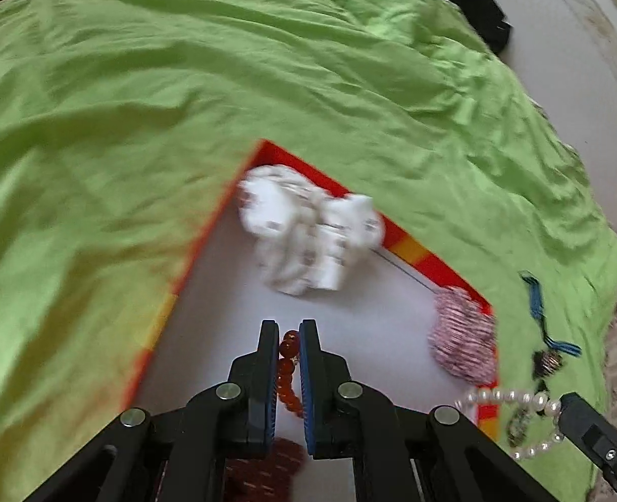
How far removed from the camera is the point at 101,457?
0.049 m

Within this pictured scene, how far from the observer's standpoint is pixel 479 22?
0.440m

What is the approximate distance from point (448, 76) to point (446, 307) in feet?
1.344

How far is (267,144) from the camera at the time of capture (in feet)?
0.582

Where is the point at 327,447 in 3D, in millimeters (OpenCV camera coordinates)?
(6, 50, 68)

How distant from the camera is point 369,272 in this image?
8.61 inches

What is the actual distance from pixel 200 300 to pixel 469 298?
8.70 inches

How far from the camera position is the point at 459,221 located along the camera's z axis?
35.1 centimetres

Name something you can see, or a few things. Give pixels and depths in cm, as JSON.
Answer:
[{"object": "pink striped pouch", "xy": [464, 341], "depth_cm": 20.9}, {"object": "white pouch", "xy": [307, 230], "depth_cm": 14.9}, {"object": "green bedspread", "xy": [115, 113], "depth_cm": 14.5}]

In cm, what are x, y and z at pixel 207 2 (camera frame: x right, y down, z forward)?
(-11.2, -28.9, 26.0)

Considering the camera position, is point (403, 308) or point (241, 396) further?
point (403, 308)

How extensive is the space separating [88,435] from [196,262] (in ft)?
0.327

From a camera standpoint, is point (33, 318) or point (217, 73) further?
point (217, 73)

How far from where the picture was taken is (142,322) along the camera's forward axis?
12.5 centimetres

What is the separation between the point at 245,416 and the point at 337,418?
0.081ft

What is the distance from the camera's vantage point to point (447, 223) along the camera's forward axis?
1.089 ft

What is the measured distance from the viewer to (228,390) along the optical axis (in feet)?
0.260

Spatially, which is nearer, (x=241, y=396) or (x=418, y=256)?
(x=241, y=396)
